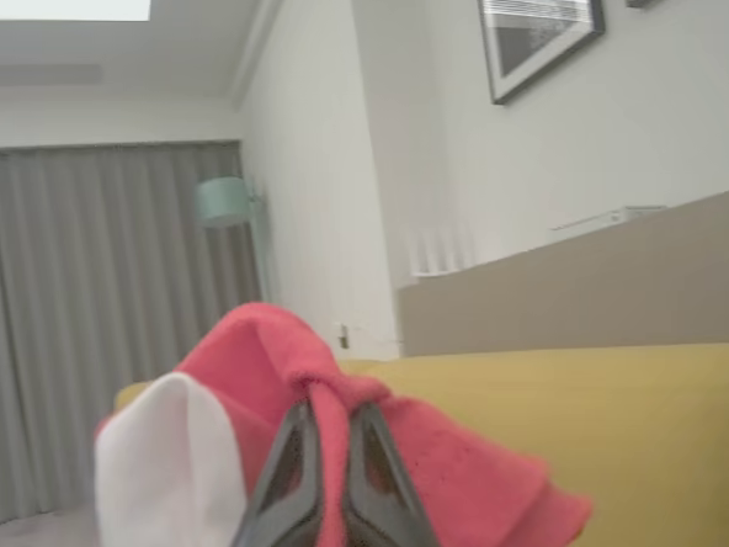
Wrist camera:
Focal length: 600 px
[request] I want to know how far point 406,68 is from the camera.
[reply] ~2.10 metres.
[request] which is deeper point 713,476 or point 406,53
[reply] Point 406,53.
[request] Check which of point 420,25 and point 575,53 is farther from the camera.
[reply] Point 420,25.
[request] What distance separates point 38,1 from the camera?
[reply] ~2.71 metres.
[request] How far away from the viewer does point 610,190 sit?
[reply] ~1.47 metres.
